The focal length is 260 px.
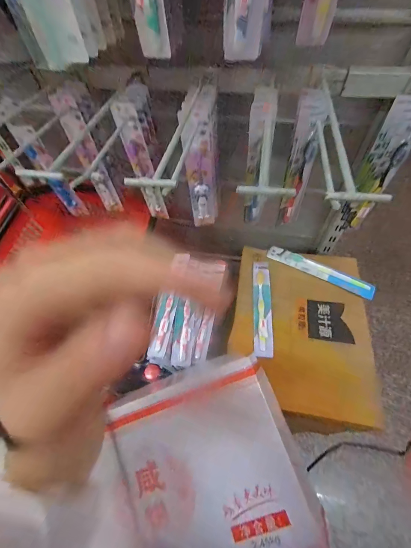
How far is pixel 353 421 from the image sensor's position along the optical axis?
43.2cm

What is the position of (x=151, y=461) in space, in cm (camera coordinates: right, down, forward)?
(-8.2, 28.2, 39.0)

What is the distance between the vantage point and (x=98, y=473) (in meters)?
0.369

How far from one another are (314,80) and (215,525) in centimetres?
63.6

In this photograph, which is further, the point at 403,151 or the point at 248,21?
the point at 403,151

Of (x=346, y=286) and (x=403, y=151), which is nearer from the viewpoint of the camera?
(x=403, y=151)

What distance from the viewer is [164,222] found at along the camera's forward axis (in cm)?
61.1

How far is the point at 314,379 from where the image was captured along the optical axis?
486 millimetres

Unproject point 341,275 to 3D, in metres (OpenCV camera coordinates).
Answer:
(0.307, 0.004, 0.586)

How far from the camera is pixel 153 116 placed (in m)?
0.416

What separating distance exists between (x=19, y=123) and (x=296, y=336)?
24.53 inches

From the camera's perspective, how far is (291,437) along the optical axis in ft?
1.373

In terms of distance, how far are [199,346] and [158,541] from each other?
0.275m

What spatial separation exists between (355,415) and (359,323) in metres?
0.167

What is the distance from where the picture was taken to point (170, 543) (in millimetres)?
353

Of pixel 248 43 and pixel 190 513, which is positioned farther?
pixel 190 513

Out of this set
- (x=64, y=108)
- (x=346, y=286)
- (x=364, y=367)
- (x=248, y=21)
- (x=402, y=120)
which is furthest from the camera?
(x=346, y=286)

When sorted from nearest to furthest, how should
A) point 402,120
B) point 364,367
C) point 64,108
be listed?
point 402,120
point 64,108
point 364,367

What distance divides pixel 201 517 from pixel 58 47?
0.610 metres

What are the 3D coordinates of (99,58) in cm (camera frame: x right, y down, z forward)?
(-12.4, -25.2, 30.4)

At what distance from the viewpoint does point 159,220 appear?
0.602m

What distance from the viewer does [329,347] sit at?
0.504m

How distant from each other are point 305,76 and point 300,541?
0.622m
